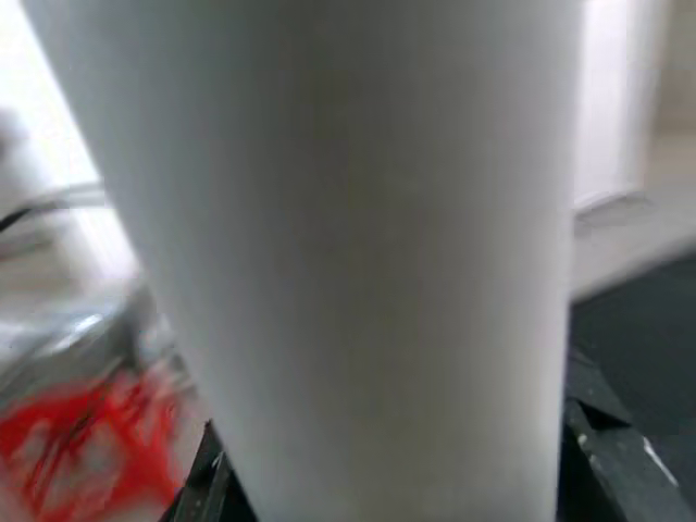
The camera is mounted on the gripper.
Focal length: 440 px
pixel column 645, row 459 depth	61 mm
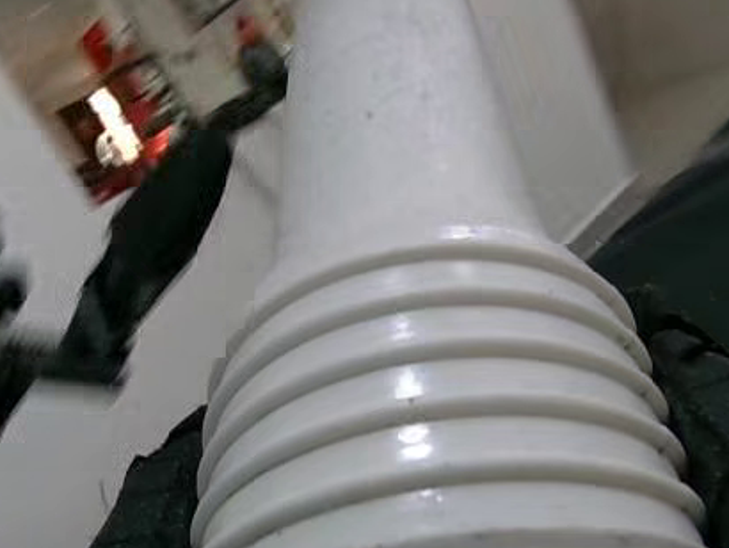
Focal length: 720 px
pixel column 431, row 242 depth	66 mm
